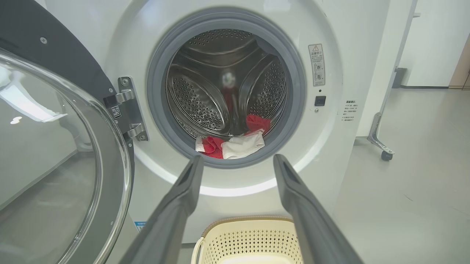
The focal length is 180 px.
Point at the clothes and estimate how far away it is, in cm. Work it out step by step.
Pixel: (235, 144)
Edges: (222, 152), (263, 140)
Apparent size = sqrt((263 - 222)^2 + (152 - 140)^2) = 43 px
Real size ≈ 10.8 cm
Depth = focal length * real size / apparent size = 180 * 10.8 / 43 = 45.2 cm
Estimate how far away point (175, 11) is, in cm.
30.4
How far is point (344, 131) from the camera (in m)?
0.411
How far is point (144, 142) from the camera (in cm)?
42.0
